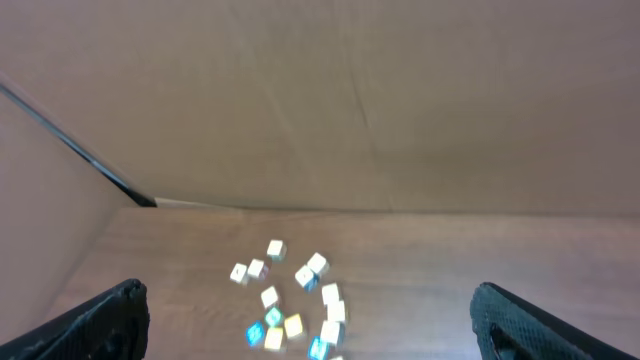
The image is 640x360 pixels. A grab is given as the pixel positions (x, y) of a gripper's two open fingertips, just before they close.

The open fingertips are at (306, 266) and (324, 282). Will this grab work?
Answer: Yes

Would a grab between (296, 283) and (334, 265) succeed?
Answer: Yes

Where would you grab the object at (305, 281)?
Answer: [[297, 285], [332, 263]]

